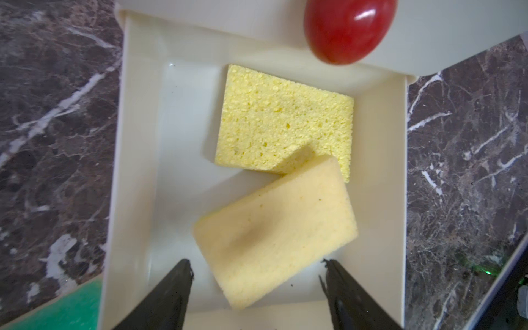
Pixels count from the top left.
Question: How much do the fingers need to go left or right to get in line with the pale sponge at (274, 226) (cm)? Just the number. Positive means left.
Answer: -1.1

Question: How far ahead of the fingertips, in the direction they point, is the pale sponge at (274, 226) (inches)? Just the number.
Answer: 1.4

